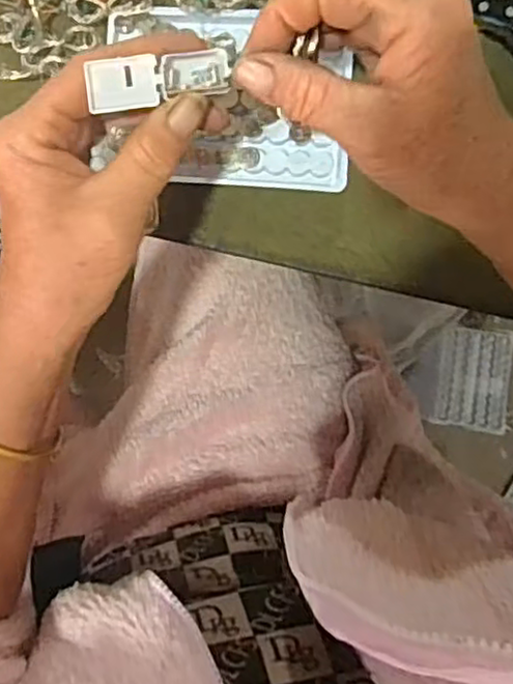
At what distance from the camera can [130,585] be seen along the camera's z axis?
1.112ft

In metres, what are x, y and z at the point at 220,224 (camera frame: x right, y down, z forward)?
(-0.020, -0.063, 0.363)

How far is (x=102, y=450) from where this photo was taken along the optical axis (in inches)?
19.35

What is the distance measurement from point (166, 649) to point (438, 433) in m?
0.822

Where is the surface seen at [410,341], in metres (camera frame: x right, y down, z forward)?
(0.186, -0.007, 0.893)

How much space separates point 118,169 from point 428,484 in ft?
1.058

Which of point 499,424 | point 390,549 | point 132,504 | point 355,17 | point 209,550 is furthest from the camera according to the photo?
point 499,424

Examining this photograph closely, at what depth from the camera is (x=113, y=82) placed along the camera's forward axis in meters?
0.249

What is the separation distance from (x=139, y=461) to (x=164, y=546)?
63mm

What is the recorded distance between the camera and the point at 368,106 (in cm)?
24.8

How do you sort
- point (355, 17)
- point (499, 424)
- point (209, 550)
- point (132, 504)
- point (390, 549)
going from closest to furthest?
point (355, 17), point (390, 549), point (209, 550), point (132, 504), point (499, 424)

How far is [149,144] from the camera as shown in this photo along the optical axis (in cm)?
25.1

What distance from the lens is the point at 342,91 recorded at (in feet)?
0.819

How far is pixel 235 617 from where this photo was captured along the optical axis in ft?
1.178

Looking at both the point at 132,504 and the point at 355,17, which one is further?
the point at 132,504

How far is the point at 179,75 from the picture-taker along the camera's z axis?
0.864ft

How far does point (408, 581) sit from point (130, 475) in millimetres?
208

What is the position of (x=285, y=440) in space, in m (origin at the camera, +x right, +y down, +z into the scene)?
(0.017, 0.062, 0.485)

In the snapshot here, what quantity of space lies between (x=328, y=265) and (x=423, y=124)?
0.135 metres

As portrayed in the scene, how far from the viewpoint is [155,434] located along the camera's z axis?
1.596ft

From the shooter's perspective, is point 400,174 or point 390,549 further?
point 390,549

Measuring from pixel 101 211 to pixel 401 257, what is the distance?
0.595ft

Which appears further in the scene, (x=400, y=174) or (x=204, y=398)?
(x=204, y=398)
